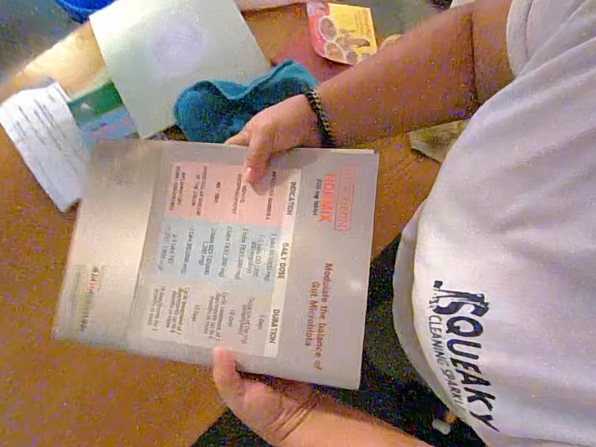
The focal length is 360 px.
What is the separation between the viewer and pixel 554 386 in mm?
174

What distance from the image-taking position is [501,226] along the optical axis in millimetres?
241

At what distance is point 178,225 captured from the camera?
35.4 centimetres

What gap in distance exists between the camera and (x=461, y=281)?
0.830 ft

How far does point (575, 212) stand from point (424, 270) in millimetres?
115

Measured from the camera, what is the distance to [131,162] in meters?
0.378

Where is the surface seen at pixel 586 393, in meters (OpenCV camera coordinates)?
(0.133, 0.078, 0.161)

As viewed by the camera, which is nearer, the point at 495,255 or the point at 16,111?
the point at 495,255

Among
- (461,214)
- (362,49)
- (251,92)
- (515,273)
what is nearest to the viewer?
(515,273)

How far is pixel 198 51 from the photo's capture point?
54.0cm

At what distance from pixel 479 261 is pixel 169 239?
27.3cm

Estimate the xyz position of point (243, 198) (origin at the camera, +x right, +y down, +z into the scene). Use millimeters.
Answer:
(-54, -24, 352)

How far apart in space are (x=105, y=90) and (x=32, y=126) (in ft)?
0.425

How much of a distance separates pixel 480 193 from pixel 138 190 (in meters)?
0.314

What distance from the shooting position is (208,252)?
13.57 inches

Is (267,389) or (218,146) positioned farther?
(218,146)

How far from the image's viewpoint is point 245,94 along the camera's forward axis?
491 millimetres

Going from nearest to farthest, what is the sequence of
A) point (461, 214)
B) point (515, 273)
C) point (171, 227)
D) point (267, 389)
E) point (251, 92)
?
point (515, 273) < point (461, 214) < point (267, 389) < point (171, 227) < point (251, 92)

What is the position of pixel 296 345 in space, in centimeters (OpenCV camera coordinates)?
(-0.1, 10.7, 30.9)

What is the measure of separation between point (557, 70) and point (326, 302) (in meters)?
0.230

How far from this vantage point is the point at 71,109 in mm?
539

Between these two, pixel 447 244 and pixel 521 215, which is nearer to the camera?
pixel 521 215

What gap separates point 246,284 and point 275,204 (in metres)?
0.080
